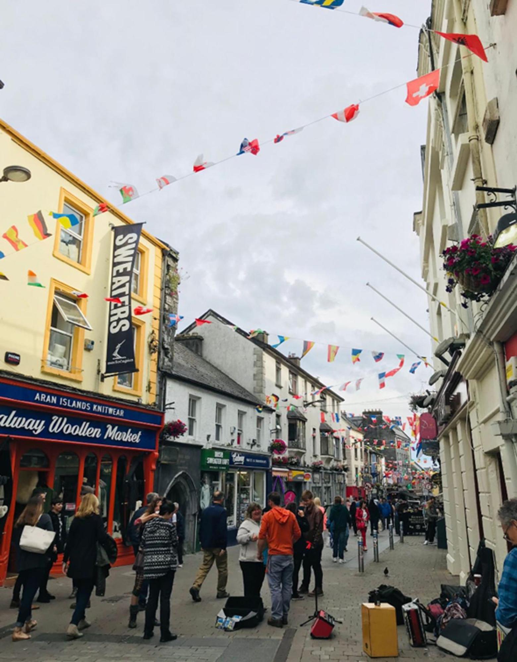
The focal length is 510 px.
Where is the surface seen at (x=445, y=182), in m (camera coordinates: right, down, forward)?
(4.09, -3.26, 11.27)

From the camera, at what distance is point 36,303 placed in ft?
39.4

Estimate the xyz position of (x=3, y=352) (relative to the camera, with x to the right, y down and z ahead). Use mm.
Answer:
(-5428, 461, 10930)

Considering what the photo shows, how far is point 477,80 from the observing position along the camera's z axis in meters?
7.46

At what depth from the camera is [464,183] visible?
867 centimetres

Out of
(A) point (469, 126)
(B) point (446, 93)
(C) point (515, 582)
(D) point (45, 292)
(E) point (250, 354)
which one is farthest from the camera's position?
(E) point (250, 354)

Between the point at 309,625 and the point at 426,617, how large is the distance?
163 cm

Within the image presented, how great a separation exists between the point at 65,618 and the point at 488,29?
33.5ft

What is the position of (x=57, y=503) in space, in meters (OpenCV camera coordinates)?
(-3.78, 3.24, 9.67)

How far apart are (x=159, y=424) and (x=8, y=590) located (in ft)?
21.5

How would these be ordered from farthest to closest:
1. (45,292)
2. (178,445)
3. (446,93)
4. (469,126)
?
(178,445)
(45,292)
(446,93)
(469,126)

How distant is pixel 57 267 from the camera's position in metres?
12.8

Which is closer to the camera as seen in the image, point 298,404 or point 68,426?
point 68,426

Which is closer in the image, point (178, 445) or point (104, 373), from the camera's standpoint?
point (104, 373)

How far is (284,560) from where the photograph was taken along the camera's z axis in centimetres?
762

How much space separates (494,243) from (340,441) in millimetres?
38476

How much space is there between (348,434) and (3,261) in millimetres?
37775

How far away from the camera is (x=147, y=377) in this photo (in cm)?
1588

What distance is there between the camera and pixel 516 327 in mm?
5566

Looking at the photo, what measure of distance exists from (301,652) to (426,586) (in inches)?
222

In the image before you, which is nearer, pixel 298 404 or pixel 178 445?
pixel 178 445

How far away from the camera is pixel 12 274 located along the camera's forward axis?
37.5 feet

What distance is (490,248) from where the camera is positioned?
5402 mm
